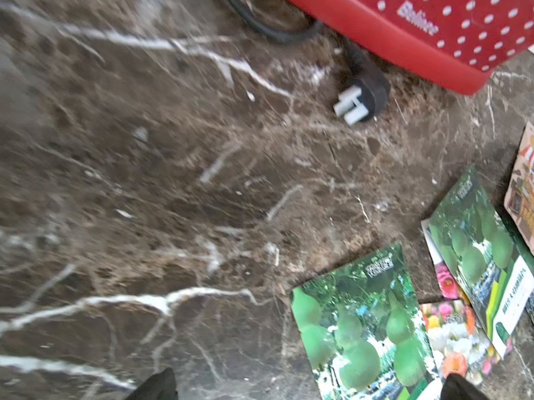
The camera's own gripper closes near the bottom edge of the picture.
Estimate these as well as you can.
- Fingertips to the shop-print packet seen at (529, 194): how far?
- 414 mm
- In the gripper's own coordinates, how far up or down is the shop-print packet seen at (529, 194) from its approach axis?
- 31 mm down
